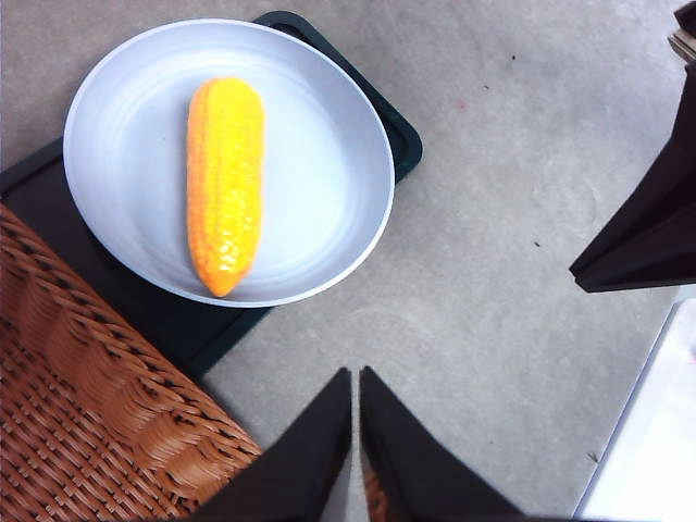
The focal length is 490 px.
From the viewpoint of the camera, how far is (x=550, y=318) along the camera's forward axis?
391 mm

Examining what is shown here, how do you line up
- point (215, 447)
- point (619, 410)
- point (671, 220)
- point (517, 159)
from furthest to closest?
point (517, 159), point (619, 410), point (215, 447), point (671, 220)

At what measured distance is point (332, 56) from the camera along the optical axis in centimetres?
40.3

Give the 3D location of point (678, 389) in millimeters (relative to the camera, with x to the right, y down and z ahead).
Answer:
(260, 104, 401)

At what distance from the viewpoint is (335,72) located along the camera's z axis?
0.360 meters

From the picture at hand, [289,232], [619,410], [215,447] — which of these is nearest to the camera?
[215,447]

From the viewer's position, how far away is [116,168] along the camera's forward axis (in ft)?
1.015

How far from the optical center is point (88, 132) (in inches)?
11.68

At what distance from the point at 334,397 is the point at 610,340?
0.367 metres

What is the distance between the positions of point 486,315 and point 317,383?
14.1 cm

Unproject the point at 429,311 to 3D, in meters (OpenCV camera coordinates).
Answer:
(0.053, 0.036, 0.359)

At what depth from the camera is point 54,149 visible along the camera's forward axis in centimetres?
30.6

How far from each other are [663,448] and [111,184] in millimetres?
436

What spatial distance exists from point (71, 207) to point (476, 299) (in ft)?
0.921

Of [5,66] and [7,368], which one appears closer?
[7,368]

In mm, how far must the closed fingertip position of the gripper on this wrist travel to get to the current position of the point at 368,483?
24

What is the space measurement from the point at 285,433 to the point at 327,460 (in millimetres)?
10

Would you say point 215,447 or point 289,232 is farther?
point 289,232

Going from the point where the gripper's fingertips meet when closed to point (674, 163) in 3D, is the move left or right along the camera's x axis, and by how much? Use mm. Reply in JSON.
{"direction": "right", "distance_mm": 95}

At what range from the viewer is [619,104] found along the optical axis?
0.505 meters

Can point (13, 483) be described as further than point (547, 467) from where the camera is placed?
No

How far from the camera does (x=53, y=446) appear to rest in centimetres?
25.7

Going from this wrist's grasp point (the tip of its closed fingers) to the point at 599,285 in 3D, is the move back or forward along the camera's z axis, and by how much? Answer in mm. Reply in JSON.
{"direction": "forward", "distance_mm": 53}

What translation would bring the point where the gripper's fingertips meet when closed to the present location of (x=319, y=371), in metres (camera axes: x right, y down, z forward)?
(-0.025, 0.042, 0.197)

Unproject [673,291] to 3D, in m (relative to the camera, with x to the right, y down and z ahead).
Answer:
(0.282, 0.027, 0.441)

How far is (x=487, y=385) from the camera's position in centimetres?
35.4

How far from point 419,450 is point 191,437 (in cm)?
19.0
